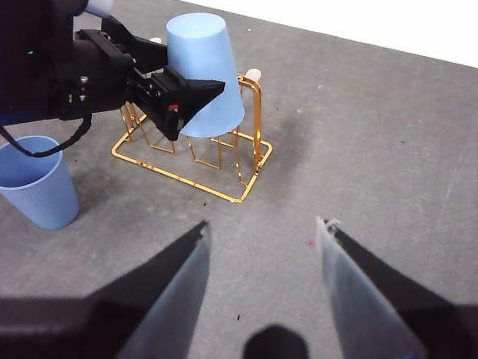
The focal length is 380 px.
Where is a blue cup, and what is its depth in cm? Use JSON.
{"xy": [200, 53], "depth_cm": 35.1}
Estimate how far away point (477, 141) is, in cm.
64.1
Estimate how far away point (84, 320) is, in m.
0.05
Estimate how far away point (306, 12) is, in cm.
82.6
